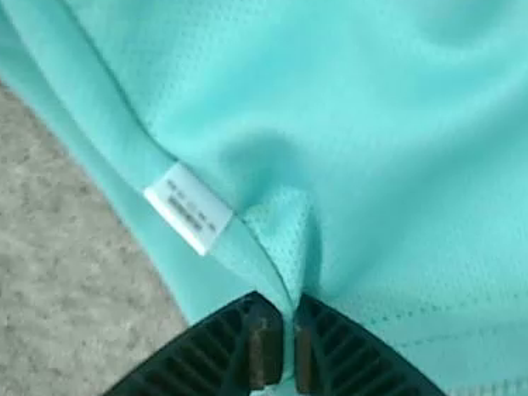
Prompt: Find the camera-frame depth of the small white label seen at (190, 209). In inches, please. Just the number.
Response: 5.7

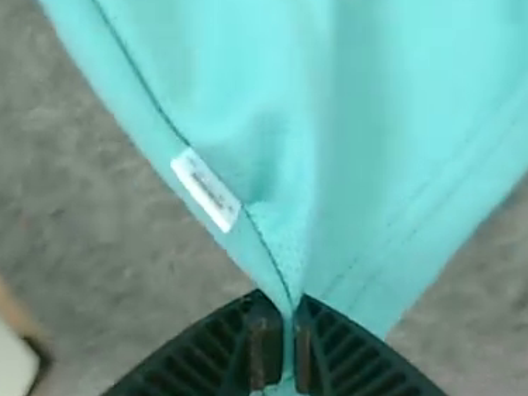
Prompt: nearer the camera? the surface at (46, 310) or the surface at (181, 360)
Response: surface at (181, 360)

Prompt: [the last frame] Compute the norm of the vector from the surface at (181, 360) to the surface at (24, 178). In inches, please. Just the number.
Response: 5.8

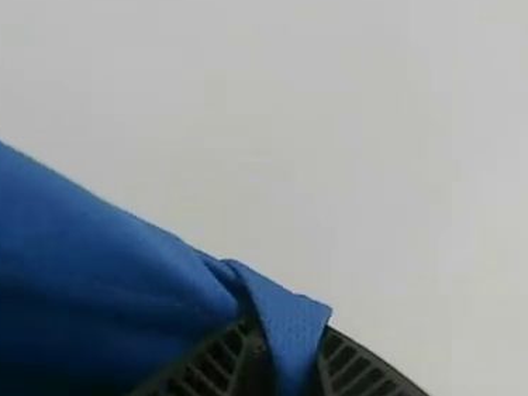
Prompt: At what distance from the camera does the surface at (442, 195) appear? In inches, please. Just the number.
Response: 19.3

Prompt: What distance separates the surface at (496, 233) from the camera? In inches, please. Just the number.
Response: 19.1

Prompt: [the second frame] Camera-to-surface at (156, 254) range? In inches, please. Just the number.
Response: 9.6

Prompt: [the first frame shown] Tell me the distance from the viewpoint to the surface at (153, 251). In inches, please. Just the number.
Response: 6.7

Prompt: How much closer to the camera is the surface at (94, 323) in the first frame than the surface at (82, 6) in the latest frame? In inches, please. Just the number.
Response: 12.2

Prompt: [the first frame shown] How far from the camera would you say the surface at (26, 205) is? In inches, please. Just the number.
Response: 7.1

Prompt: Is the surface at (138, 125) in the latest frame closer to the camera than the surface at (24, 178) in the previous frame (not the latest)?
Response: No

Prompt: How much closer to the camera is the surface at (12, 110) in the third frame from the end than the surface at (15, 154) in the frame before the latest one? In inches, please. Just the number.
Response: 2.5

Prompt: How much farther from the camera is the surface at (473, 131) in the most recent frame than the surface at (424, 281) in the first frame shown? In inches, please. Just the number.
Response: 13.7

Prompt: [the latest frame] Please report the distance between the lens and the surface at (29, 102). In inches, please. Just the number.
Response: 19.7

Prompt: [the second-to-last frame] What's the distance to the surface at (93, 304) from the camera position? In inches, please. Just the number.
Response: 9.9

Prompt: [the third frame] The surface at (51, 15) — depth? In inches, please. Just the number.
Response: 20.0

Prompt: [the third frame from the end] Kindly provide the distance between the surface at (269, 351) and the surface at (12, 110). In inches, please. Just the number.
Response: 3.6

